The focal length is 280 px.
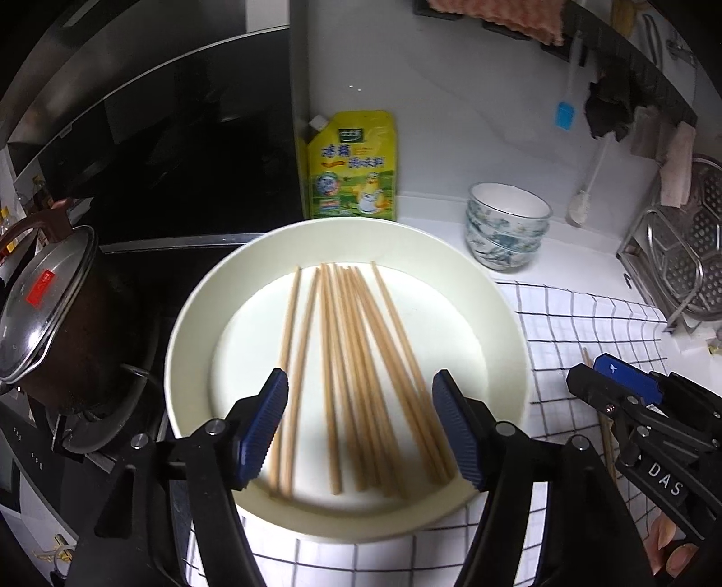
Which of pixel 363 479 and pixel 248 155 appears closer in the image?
pixel 363 479

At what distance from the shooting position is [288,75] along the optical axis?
0.215m

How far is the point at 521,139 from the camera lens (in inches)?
12.37

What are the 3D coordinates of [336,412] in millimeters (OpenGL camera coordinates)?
(-19, -89, -213)

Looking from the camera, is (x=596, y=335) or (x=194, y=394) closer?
(x=194, y=394)

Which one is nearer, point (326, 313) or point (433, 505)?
point (433, 505)

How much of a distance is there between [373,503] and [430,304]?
20.2 centimetres

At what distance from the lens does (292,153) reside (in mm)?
291

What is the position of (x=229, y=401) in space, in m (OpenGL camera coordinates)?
(-0.115, -0.086, -0.213)

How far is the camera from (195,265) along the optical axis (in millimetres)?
356

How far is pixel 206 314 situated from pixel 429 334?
8.46 inches

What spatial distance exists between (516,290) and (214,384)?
360 millimetres

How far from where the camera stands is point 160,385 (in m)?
0.205

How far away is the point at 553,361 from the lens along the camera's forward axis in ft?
0.878

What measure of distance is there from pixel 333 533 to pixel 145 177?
485mm

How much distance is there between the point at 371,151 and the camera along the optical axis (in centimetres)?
34.8

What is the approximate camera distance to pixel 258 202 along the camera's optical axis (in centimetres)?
34.4

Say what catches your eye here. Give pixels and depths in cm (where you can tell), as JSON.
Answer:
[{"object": "lidded pot", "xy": [44, 293]}, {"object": "metal rack", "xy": [681, 253]}, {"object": "yellow seasoning pouch", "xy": [353, 167], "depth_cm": 36.0}, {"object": "large cream plate", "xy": [193, 326], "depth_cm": 21.2}]
